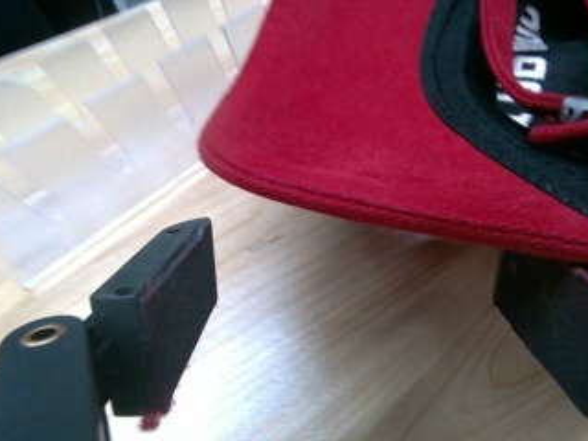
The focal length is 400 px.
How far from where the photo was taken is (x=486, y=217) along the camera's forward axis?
0.094m

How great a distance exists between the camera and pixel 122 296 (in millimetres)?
67

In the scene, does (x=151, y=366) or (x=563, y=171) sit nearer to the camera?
(x=151, y=366)

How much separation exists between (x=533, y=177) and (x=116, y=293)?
10.5cm

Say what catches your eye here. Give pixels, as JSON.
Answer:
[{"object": "clear acrylic slotted rack", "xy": [67, 138]}]

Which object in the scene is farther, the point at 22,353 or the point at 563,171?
the point at 563,171

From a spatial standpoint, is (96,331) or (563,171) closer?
(96,331)

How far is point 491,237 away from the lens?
8.8cm

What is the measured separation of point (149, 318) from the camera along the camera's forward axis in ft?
0.229

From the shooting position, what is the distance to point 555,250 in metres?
0.073

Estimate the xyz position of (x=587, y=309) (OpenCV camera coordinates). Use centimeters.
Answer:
(5.4, 1.6, 6.9)

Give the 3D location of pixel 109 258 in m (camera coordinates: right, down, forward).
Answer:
(-0.101, 0.021, 0.224)

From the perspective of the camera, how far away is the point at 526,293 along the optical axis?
0.088m

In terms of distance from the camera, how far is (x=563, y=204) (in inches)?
3.76

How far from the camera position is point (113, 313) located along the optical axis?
0.067 metres

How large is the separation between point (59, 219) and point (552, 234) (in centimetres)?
22.1

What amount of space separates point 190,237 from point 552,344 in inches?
3.16
